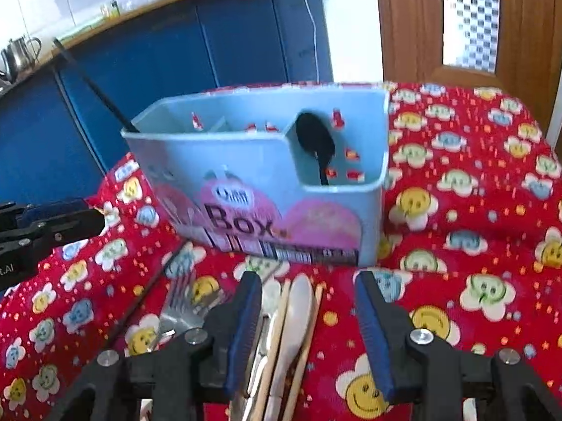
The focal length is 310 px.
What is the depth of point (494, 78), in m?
1.08
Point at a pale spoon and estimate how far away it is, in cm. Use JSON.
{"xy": [294, 320], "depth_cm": 17.7}
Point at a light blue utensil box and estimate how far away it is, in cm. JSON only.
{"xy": [264, 181], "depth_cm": 17.8}
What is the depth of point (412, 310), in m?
0.17
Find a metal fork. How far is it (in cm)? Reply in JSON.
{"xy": [177, 307], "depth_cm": 20.3}
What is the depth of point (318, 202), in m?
0.18
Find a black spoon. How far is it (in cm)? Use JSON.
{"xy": [316, 146], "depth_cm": 20.9}
